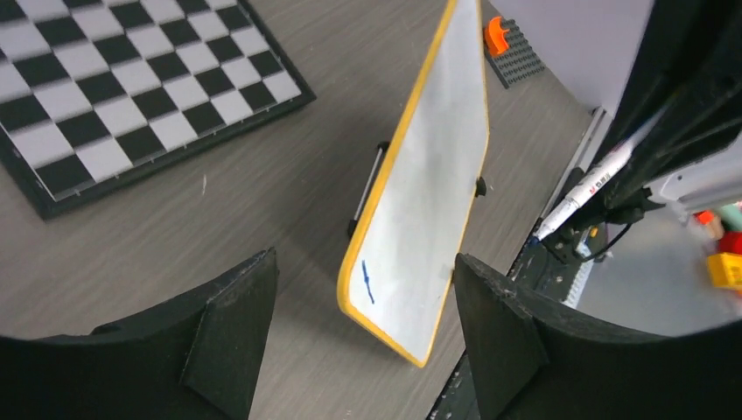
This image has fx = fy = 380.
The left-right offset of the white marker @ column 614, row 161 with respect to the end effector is 0.139 metres right.
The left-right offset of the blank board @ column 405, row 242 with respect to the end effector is 0.031 metres right.
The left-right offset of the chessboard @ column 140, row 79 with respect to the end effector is 0.247 metres left.
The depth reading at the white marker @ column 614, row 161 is 0.210 metres.
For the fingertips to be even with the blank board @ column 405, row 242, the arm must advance 0.098 metres.
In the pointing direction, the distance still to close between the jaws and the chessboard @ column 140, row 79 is 0.290 metres.
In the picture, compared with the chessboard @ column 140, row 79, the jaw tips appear lower.
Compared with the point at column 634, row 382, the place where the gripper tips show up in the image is higher.
